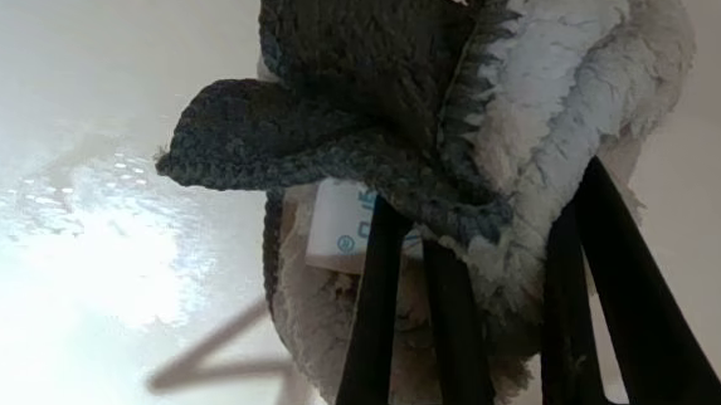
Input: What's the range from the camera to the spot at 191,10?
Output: 341 millimeters
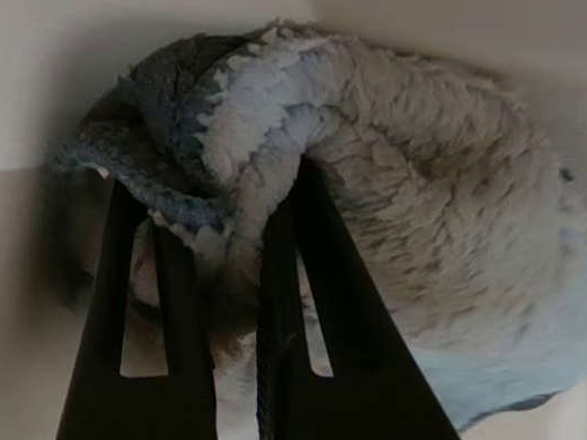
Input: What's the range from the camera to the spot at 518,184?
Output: 156 millimeters
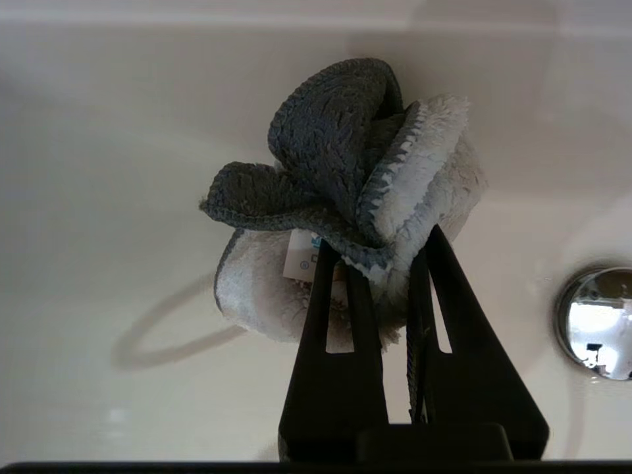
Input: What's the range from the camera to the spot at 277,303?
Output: 130 millimeters
